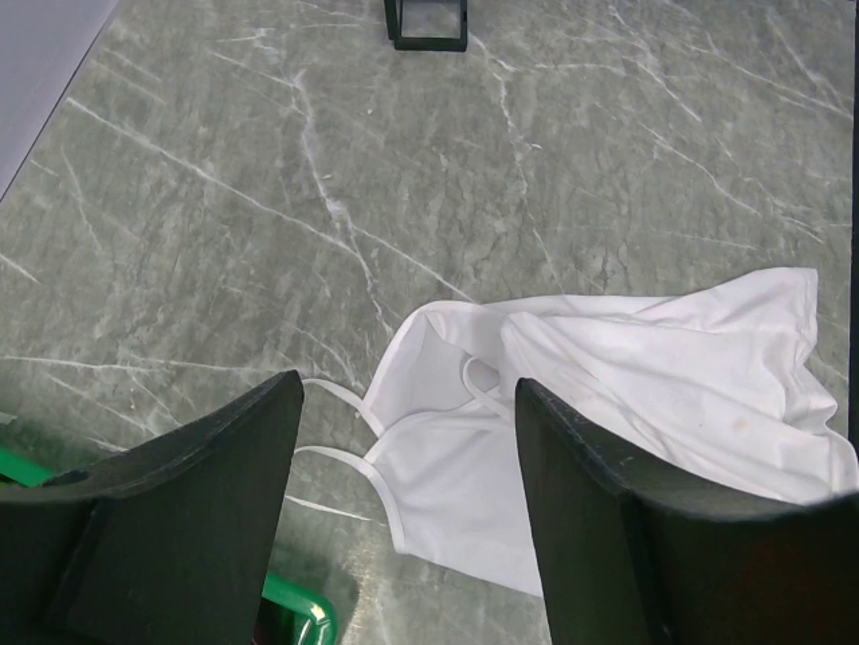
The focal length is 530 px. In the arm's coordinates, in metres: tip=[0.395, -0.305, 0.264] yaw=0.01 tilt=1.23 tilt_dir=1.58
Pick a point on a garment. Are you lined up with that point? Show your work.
Garment: pixel (695, 376)
Going straight down, the gripper lands at: (424, 466)
Error right in the picture ~ 0.203 m
Error up in the picture ~ 0.067 m
Picture right, in the arm's axes = (cos(yaw), sin(yaw)) = (cos(0.01), sin(0.01)) = (1.000, 0.010)
Picture up, in the arm's axes = (-sin(yaw), cos(yaw)) = (-0.010, 1.000)
Move = error right * picture right + error up * picture up = 0.203 * (1.000, 0.010) + 0.067 * (-0.010, 1.000) = (0.202, 0.069) m
New position = tip + move = (0.395, -0.305) + (0.202, 0.069) = (0.597, -0.236) m
Distance to move = sqrt(0.202**2 + 0.069**2) = 0.213 m
Lined up (within 0.02 m)? 0.213 >= 0.02, so no
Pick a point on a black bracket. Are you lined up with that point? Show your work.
Black bracket: pixel (419, 43)
Going straight down, the gripper lands at: (424, 466)
Error right in the picture ~ -0.009 m
Error up in the picture ~ 0.383 m
Picture right, in the arm's axes = (cos(yaw), sin(yaw)) = (cos(0.01), sin(0.01)) = (1.000, 0.010)
Picture up, in the arm's axes = (-sin(yaw), cos(yaw)) = (-0.010, 1.000)
Move = error right * picture right + error up * picture up = -0.009 * (1.000, 0.010) + 0.383 * (-0.010, 1.000) = (-0.013, 0.383) m
New position = tip + move = (0.395, -0.305) + (-0.013, 0.383) = (0.382, 0.078) m
Distance to move = sqrt((-0.013)**2 + 0.383**2) = 0.383 m
Lined up (within 0.02 m)? 0.383 >= 0.02, so no
